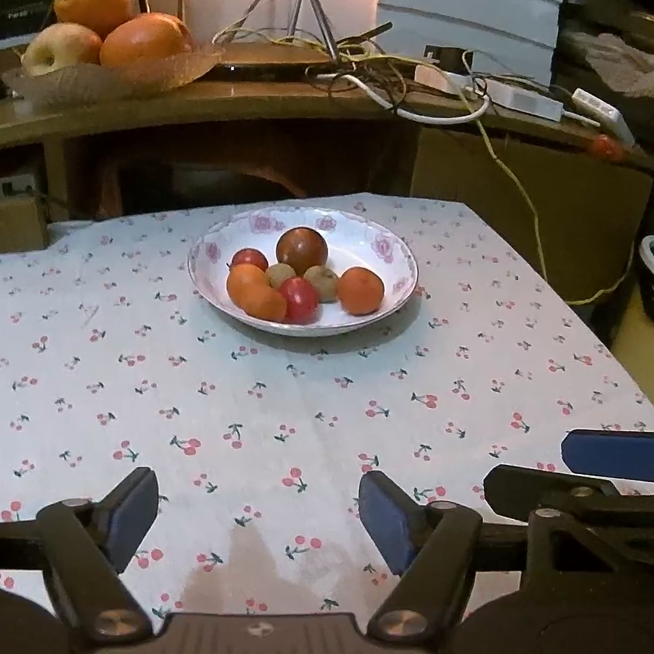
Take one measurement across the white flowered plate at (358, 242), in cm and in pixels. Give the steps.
Real size ≈ 17.6 cm
Opposite edges: (188, 262), (417, 281)
Apparent size = √((417 − 188)² + (281 − 262)²) = 230 px
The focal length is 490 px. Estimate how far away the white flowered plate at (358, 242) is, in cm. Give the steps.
Distance = focal length × real size / apparent size = 490 × 17.6 / 230 = 37.5 cm
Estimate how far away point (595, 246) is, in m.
0.58
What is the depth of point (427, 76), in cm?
62.3
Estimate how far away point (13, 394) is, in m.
0.30
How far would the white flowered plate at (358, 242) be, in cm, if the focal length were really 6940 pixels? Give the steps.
Distance = focal length × real size / apparent size = 6940 × 17.6 / 230 = 531.1 cm
